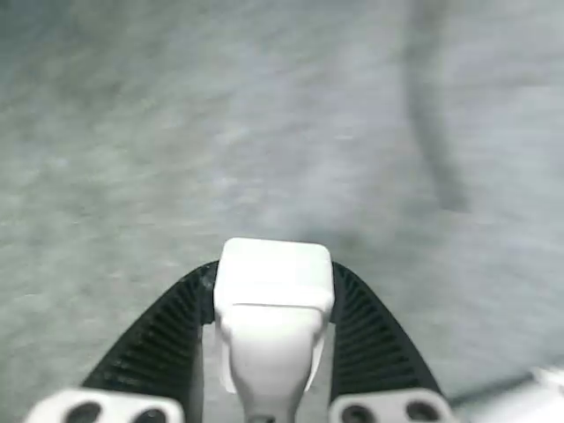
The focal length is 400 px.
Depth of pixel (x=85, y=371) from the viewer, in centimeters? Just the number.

19.5

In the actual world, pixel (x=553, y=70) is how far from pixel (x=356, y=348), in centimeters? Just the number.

16.4

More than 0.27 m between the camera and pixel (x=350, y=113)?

No.

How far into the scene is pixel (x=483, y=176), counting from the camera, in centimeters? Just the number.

19.1

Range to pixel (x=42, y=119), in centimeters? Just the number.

15.3

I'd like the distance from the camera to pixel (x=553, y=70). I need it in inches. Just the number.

7.0

